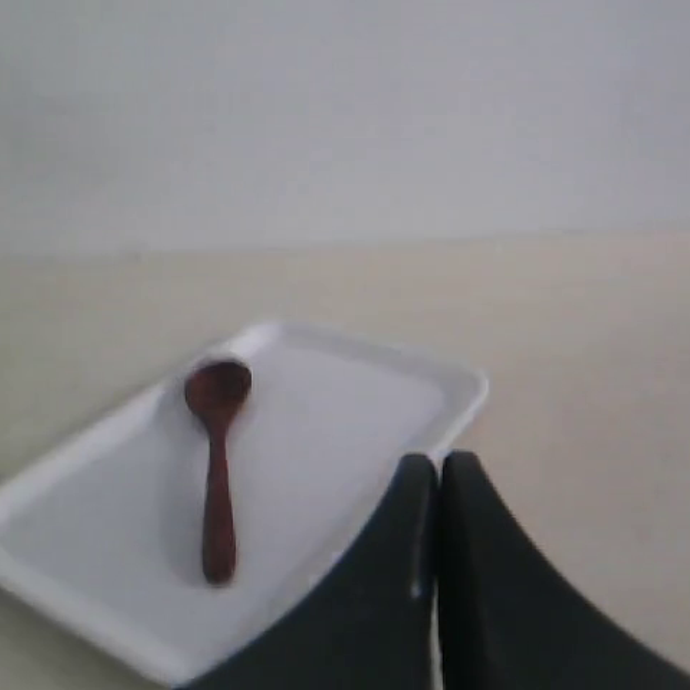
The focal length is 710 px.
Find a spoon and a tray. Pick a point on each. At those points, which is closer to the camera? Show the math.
Spoon: at (219, 387), depth ≈ 43.9 cm
Tray: at (94, 532), depth ≈ 35.3 cm
Depths: 35.3 < 43.9
Answer: tray
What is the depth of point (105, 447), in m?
0.41
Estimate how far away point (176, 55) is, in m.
0.58
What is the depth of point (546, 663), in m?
0.06
